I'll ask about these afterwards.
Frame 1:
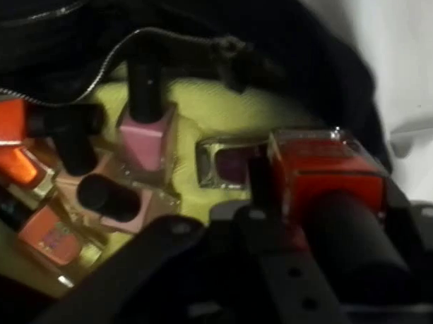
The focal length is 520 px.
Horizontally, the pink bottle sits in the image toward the left.
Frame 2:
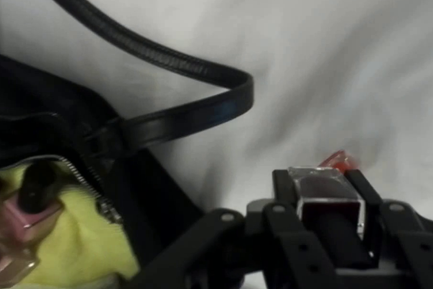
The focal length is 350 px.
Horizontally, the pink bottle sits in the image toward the left.
